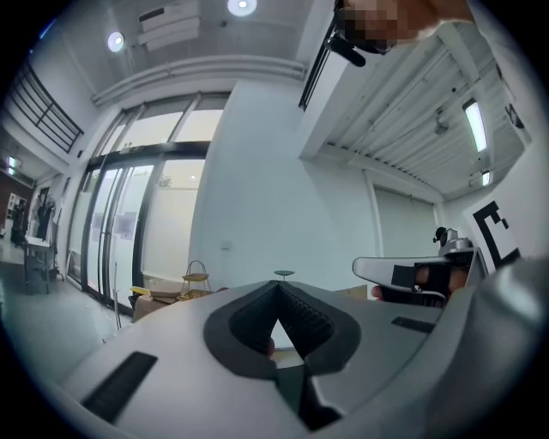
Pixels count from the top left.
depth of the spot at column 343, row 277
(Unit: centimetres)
Roughly 135.6 cm.
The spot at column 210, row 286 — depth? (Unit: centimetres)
Roughly 108.9 cm.
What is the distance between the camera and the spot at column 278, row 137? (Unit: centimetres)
Roughly 166.5 cm.
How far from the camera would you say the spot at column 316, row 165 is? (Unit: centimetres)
Roughly 166.5 cm.
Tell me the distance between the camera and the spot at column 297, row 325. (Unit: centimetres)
Roughly 7.8 cm.
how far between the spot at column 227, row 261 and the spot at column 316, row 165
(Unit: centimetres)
Roughly 160.6 cm.
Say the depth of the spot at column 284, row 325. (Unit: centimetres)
Roughly 9.2 cm.
